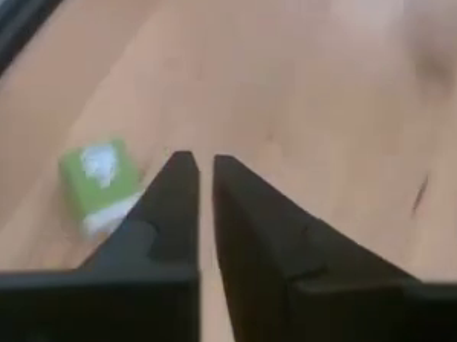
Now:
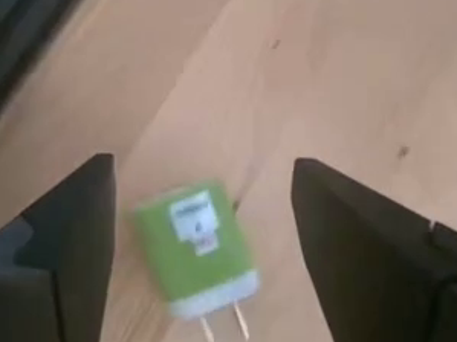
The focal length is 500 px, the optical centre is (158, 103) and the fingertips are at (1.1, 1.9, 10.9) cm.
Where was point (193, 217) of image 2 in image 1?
[96, 161]
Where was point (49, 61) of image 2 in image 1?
[7, 76]
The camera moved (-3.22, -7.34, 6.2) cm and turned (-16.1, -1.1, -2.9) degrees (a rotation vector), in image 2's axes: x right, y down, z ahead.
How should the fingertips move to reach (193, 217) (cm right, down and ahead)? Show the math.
Match in image 1: (96, 161)
Lens distortion: small
Without the rotation = (96, 161) rotated by (16.1, 1.1, 2.9) degrees = (106, 17)
Shift in y = 17 − 217 = -200 px
Pixels from centre = 17 − 103 = -86 px
Depth = (focal length × move down − pixels from centre × move ahead) ÷ shift = (500 × (-7.34) − (-86) × 6.2) ÷ (-200) = (-3670 − (-533.2)) ÷ (-200) = -3136.8 ÷ (-200) = 15.7 cm
Right of the camera = (x − centre x) × depth ÷ focal length = (193 − 158) × 15.7 ÷ 500 = 1.1 cm
Down from the camera = (y − centre y) × depth ÷ focal length = (217 − 103) × 15.7 ÷ 500 = 3.6 cm
Offset = (right, down, depth) − fingertips = (1.1, 3.6, 15.7) − (1.1, 1.9, 10.9) = (0.0, 1.7, 4.8) cm
Between the fingers? no
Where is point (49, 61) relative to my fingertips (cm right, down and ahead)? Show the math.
Match in image 1: (7, 76)
Lens distortion: small
Without the rotation = (7, 76) rotated by (16.1, 1.1, 2.9) degrees = (14, -78)
Shift in y = -78 − 61 = -139 px
Pixels from centre = -78 − 103 = -181 px
Depth = (focal length × move down − pixels from centre × move ahead) ÷ shift = (500 × (-7.34) − (-181) × 6.2) ÷ (-139) = (-3670 − (-1122.2)) ÷ (-139) = -2547.8 ÷ (-139) = 18.3 cm
Right of the camera = (x − centre x) × depth ÷ focal length = (49 − 158) × 18.3 ÷ 500 = -4.0 cm
Down from the camera = (y − centre y) × depth ÷ focal length = (61 − 103) × 18.3 ÷ 500 = -1.5 cm
Offset = (right, down, depth) − fingertips = (-4.0, -1.5, 18.3) − (1.1, 1.9, 10.9) = (-5.1, -3.4, 7.4) cm
Between the fingers? no
